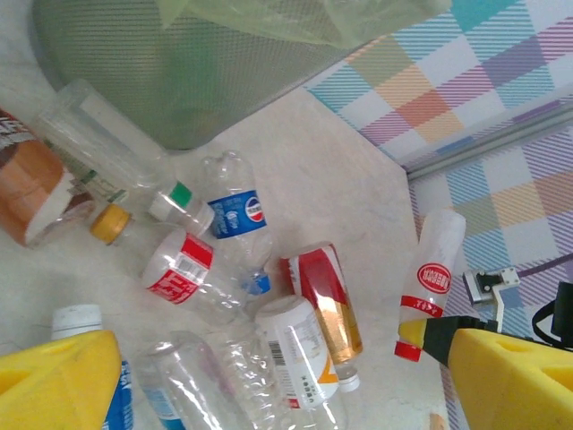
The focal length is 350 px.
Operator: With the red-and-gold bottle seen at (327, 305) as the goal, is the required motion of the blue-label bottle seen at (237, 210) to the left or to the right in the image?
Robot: Right
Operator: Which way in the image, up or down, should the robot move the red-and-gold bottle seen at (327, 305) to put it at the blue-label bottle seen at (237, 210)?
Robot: Up
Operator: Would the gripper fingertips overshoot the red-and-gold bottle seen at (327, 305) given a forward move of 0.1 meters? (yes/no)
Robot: No
